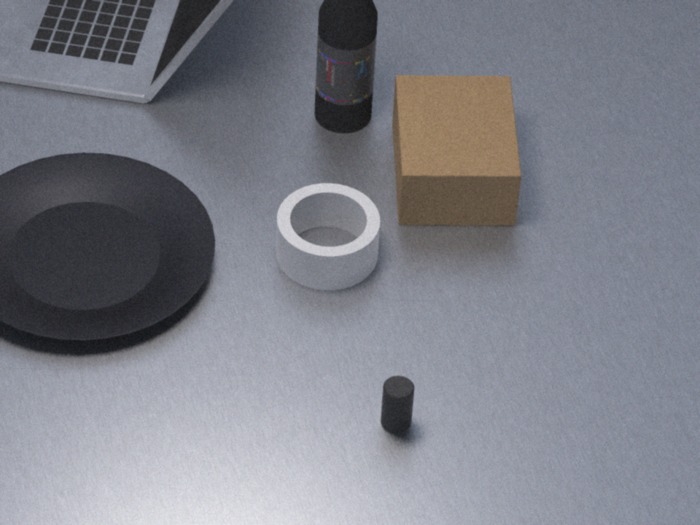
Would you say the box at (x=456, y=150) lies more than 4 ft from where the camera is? yes
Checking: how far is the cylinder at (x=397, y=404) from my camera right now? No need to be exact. Estimated at 8 ft.
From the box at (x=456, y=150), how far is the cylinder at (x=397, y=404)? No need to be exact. Estimated: 1 ft.
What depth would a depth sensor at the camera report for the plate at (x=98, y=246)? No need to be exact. Close to 9 ft.
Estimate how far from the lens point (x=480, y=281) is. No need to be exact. About 9 ft from the camera.
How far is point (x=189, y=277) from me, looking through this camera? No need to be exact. I'd say 9 ft.
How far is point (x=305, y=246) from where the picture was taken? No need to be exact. Its depth is about 9 ft.
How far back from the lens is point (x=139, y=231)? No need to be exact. Estimated at 9 ft.
